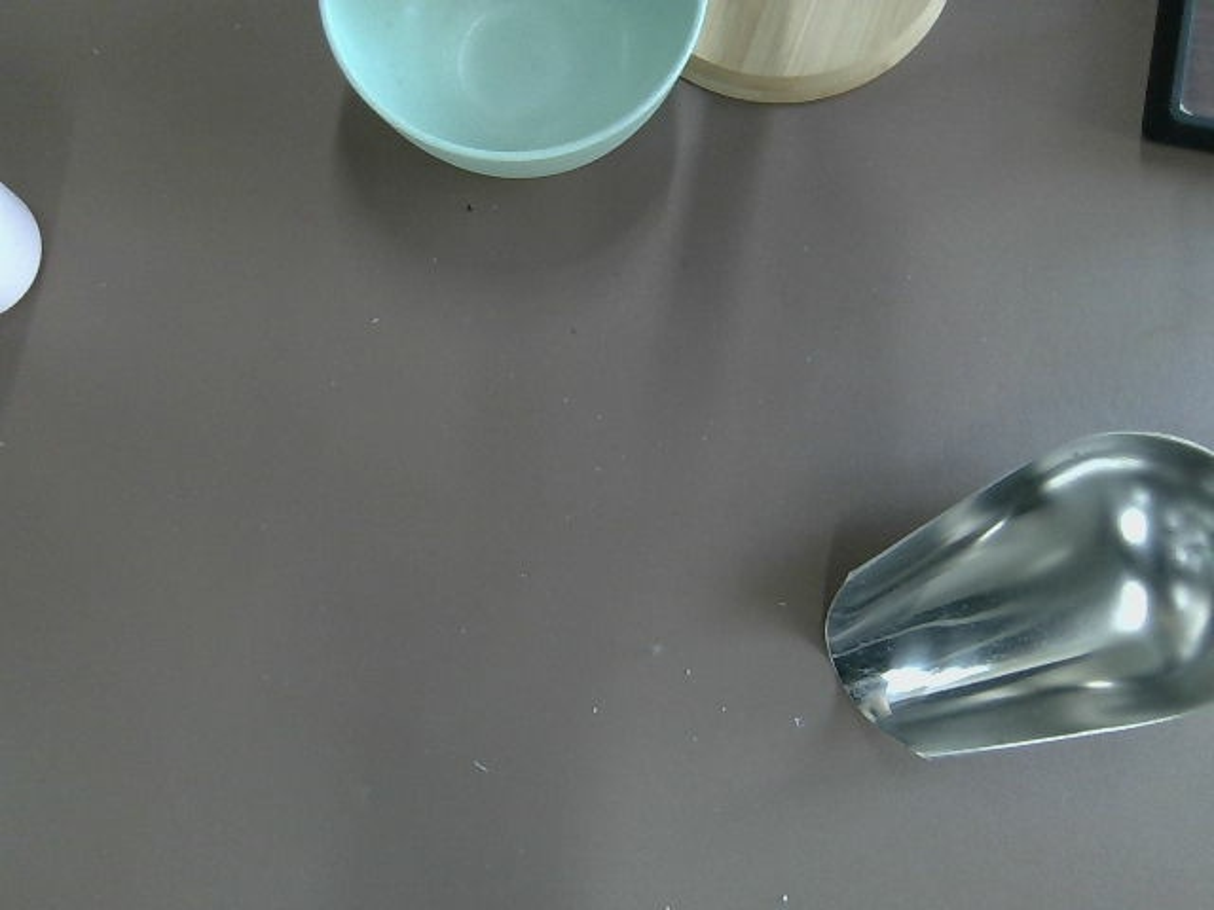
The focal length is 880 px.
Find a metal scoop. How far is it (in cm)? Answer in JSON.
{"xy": [1044, 615], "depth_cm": 31.3}
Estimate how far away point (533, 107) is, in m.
0.345
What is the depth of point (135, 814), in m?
0.324
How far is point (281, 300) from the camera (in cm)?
34.7
